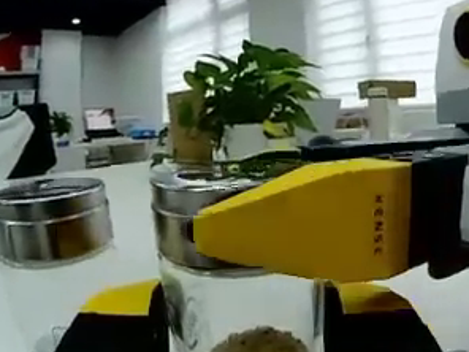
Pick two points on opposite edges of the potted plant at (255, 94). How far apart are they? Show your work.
Actual size ≈ 35.2 cm
Edge pixels: (179, 121), (306, 78)
Size in the image = √((306 - 179)² + (121 - 78)²) = 134 px
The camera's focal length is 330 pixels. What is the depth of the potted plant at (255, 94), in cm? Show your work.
Distance = focal length · actual size / size in the image = 330 · 35.2 / 134 = 86.7 cm
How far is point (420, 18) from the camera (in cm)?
199.2
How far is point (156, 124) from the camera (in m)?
4.48
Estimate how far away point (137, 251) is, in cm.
35.2
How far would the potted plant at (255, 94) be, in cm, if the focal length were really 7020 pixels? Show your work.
Distance = focal length · actual size / size in the image = 7020 · 35.2 / 134 = 1844.1 cm
